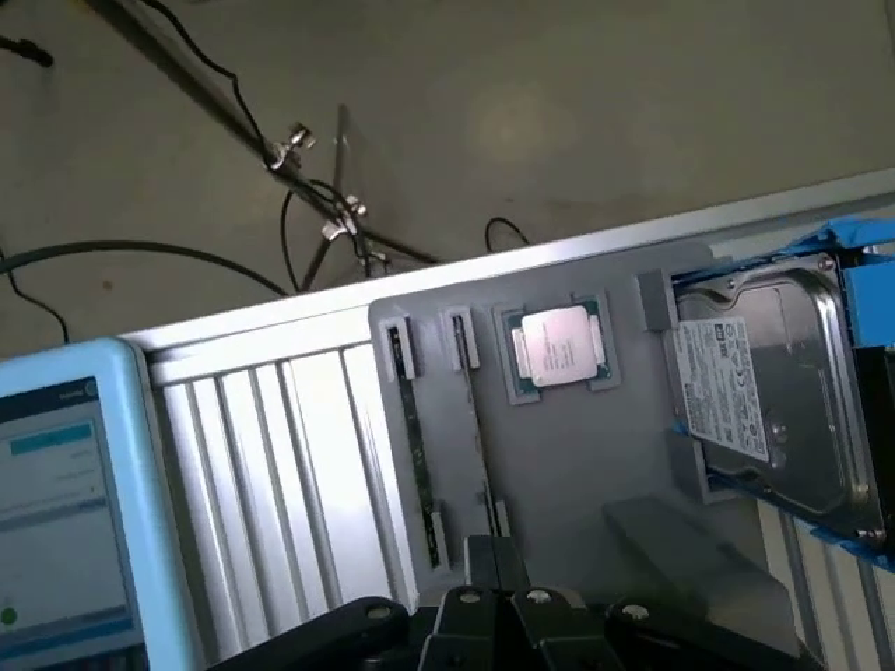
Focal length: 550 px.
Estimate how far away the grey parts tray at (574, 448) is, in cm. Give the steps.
True span ≈ 16.6 cm
Opposite edges: (395, 462), (672, 414)
Span in pixels = √((672 − 395)² + (462 − 414)²) = 281 px
Depth = focal length × true span ÷ span in pixels = 550 × 16.6 ÷ 281 = 32.5 cm
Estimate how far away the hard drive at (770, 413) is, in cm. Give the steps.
True span ≈ 9.9 cm
Opposite edges: (746, 270), (787, 508)
Span in pixels = √((787 − 746)² + (508 − 270)²) = 242 px
Depth = focal length × true span ÷ span in pixels = 550 × 9.9 ÷ 242 = 22.5 cm
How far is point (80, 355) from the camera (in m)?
0.299
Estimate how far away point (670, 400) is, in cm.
32.4
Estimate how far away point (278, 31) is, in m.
1.186
